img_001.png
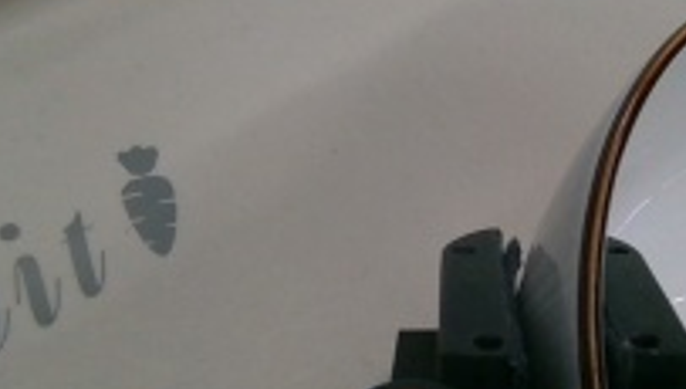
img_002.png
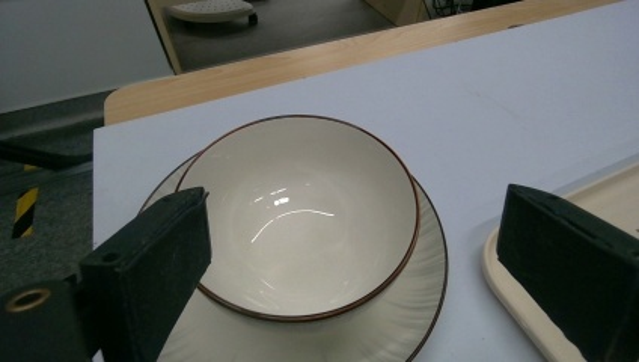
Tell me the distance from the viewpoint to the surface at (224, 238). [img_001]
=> Relative to the camera, the surface at (224, 238) sits at a depth of 131 mm.
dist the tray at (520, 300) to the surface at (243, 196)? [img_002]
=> Going straight from the tray at (520, 300) to the surface at (243, 196) covers 178 mm.
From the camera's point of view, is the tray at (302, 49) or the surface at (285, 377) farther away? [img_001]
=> For the surface at (285, 377) versus the tray at (302, 49), the deeper object is the tray at (302, 49).
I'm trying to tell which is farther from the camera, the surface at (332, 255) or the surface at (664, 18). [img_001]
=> Measured from the camera, the farther of the surface at (332, 255) and the surface at (664, 18) is the surface at (664, 18).
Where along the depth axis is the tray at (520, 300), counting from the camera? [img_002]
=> The estimated depth of the tray at (520, 300) from the camera is 193 mm.
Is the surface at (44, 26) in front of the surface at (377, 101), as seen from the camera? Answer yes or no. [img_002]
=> no
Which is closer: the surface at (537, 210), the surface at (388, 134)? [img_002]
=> Between the surface at (537, 210) and the surface at (388, 134), the one that comes first in depth is the surface at (537, 210).
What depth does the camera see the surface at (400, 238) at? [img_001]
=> Seen from the camera, the surface at (400, 238) lies at a depth of 137 mm.
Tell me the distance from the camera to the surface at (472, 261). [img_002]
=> The estimated depth of the surface at (472, 261) from the camera is 211 mm.
